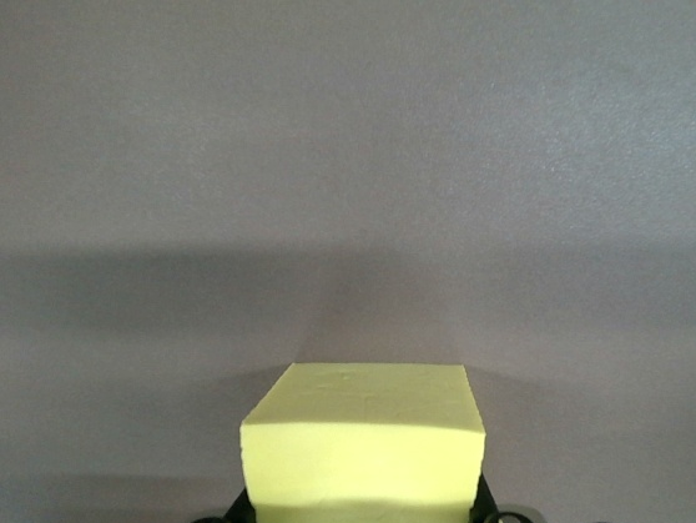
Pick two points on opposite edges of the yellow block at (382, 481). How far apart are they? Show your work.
Physical size ≈ 5.8 cm
Edge pixels: (246, 481), (477, 481)
Apparent size = 477 − 246 = 231 px
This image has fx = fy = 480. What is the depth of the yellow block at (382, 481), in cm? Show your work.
Distance from the camera = focal length × physical size / apparent size = 480 × 5.8 / 231 = 12.1 cm
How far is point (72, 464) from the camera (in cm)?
18.3
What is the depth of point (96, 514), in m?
0.186
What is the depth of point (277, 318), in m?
0.173
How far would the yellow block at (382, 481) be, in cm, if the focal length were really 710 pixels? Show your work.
Distance from the camera = focal length × physical size / apparent size = 710 × 5.8 / 231 = 17.8 cm
